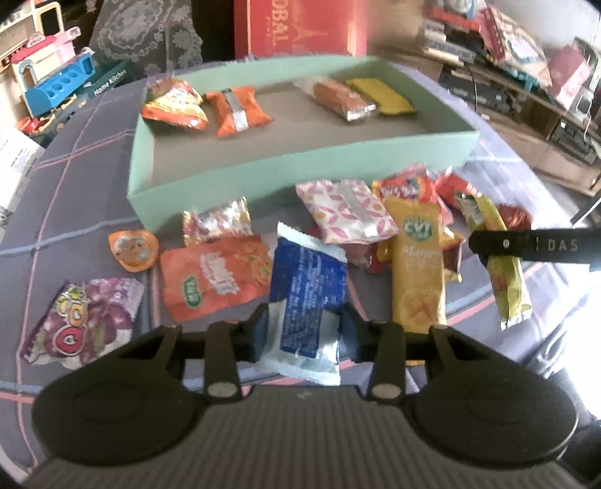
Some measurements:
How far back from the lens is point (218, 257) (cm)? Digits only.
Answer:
20.4
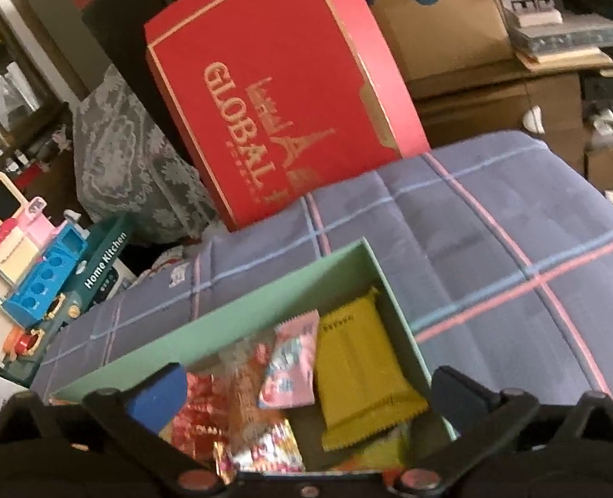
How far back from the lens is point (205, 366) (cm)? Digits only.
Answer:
30.7
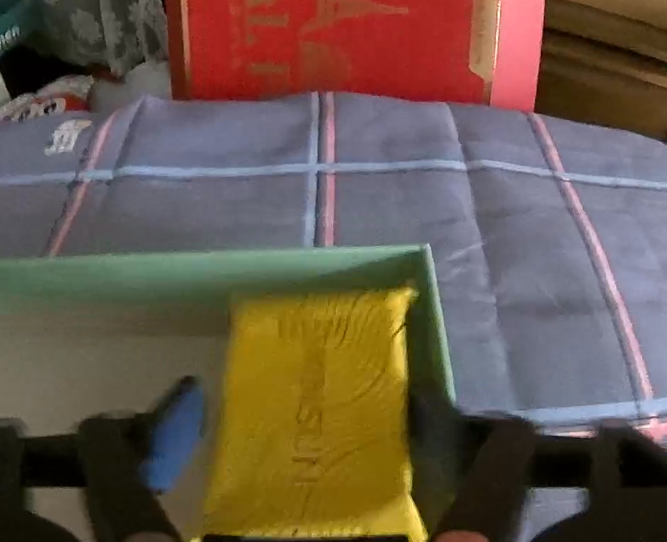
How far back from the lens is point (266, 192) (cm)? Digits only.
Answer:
30.3
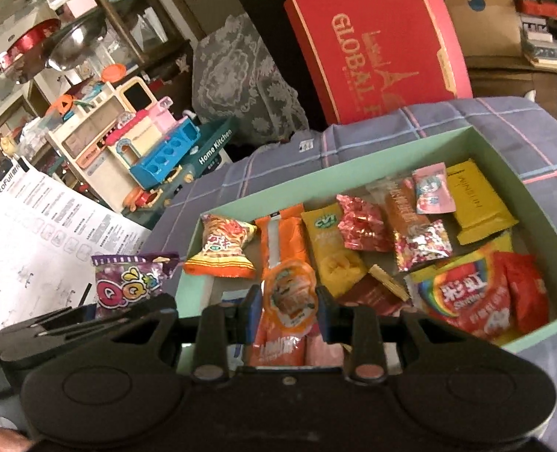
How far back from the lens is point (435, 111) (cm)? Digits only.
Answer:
37.2
